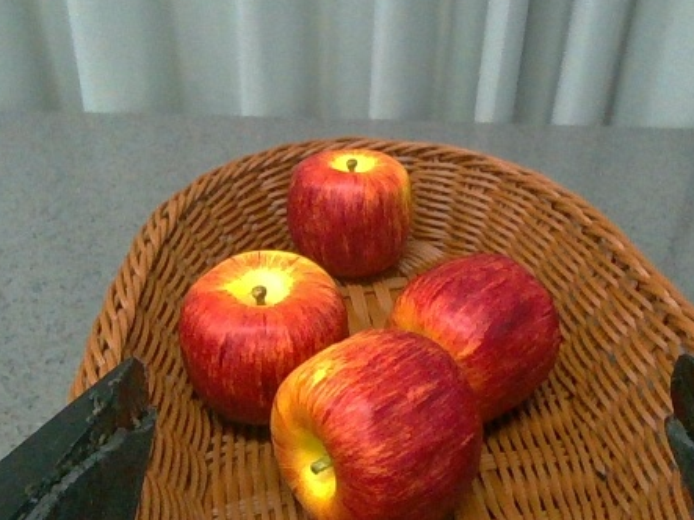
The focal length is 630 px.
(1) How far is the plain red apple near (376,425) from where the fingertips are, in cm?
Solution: About 9.8 centimeters.
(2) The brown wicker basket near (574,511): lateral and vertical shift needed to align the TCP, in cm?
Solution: Shift 7.9 centimeters right and 13.9 centimeters down.
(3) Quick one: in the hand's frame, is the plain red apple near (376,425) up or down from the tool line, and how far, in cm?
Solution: It's 7.8 centimeters down.
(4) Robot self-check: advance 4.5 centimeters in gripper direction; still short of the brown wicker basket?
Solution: Yes.
